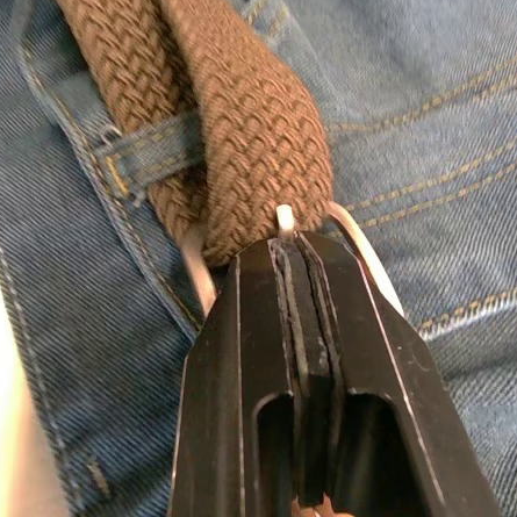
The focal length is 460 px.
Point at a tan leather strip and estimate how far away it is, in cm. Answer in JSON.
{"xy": [263, 133], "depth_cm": 9.7}
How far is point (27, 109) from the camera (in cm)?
14.2
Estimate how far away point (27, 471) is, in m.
0.09
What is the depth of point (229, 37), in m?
0.11
